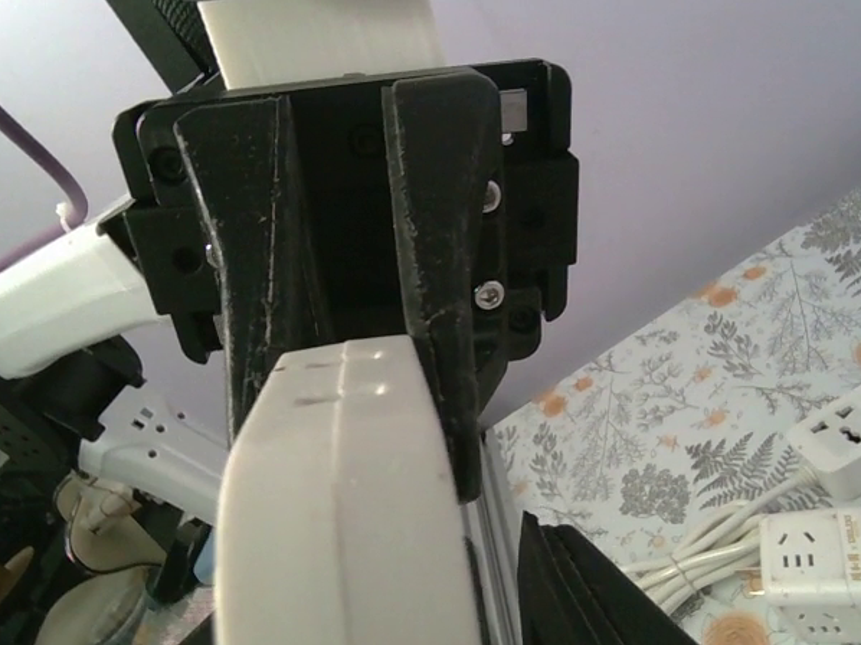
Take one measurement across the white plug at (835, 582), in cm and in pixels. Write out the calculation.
Physical span ~ 7.3 cm
Edges: (831, 508), (839, 642)
Span in pixels = sqrt((839 - 831)**2 + (642 - 508)**2) = 134 px
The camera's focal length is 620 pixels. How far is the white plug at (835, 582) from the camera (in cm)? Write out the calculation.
Depth = focal length * physical span / span in pixels = 620 * 7.3 / 134 = 33.8 cm
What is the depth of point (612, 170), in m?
0.64
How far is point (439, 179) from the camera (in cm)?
9.8
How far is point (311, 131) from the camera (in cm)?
12.4
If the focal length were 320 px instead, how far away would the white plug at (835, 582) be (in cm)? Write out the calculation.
Depth = focal length * physical span / span in pixels = 320 * 7.3 / 134 = 17.4 cm
